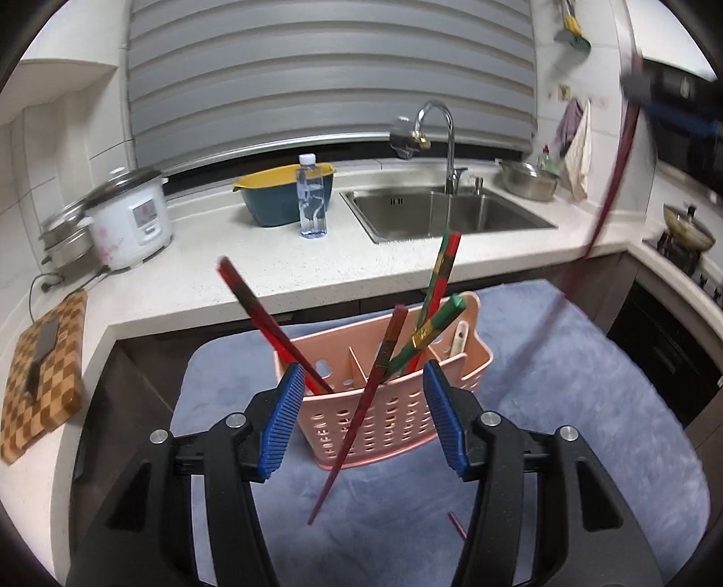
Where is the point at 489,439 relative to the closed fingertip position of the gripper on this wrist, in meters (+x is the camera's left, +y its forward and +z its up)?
(-0.037, -0.065, -0.007)

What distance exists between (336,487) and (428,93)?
1.132 meters

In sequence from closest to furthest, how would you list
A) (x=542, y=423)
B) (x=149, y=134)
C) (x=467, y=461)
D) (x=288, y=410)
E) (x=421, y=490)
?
(x=467, y=461)
(x=288, y=410)
(x=421, y=490)
(x=542, y=423)
(x=149, y=134)

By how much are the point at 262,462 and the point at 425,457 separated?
0.815 ft

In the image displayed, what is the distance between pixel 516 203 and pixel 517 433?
0.962 meters

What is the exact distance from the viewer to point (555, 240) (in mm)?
579

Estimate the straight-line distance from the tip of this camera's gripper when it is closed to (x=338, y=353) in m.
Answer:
0.107

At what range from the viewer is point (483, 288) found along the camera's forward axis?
525 mm

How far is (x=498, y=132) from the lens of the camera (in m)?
0.952

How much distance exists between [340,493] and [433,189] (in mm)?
955

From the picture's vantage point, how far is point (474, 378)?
23.1cm

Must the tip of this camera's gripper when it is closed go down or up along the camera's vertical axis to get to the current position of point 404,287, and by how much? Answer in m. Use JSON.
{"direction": "up", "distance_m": 0.044}

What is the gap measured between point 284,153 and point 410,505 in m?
1.016

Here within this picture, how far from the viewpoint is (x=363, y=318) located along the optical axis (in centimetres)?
44.7

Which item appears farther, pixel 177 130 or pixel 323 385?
pixel 177 130

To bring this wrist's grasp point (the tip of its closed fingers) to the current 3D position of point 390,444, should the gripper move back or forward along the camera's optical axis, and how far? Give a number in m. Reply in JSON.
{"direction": "forward", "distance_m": 0.115}

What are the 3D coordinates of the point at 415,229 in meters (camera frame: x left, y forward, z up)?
(-0.194, 0.974, 0.230)

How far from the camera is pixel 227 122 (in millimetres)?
716

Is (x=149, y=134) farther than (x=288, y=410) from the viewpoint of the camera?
Yes

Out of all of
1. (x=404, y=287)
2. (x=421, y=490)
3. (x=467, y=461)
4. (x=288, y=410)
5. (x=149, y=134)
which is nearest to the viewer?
(x=467, y=461)

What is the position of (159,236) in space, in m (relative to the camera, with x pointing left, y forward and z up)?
(0.517, 0.561, 0.144)

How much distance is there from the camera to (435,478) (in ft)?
0.758

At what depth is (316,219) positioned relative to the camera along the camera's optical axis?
1.861 ft

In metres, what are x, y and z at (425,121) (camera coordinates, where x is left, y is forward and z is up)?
(-0.239, 0.880, 0.643)

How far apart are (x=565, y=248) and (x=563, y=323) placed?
0.908 feet

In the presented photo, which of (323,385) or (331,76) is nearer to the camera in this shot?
(323,385)

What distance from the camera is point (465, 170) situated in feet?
2.957
